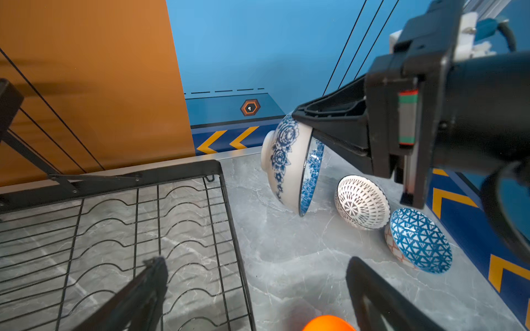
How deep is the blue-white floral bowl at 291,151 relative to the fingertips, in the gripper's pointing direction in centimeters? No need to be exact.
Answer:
9
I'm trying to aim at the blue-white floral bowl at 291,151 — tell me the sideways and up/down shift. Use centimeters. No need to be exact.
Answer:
right by 3, then up by 2
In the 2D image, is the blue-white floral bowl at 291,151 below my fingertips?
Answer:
no
